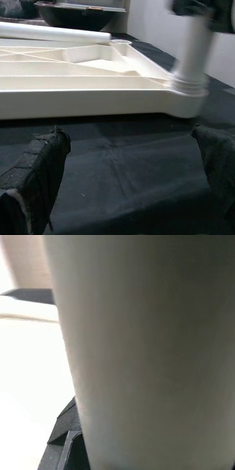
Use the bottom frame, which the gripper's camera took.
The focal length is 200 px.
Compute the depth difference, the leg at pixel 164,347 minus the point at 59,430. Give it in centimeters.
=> -2.7 centimeters
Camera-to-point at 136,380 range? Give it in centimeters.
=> 4.5 centimeters
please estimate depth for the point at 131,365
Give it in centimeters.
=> 4.3 centimeters
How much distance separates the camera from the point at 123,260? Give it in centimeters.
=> 3.4 centimeters
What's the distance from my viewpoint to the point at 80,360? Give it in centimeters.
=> 4.9 centimeters
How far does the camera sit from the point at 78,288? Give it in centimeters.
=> 3.9 centimeters
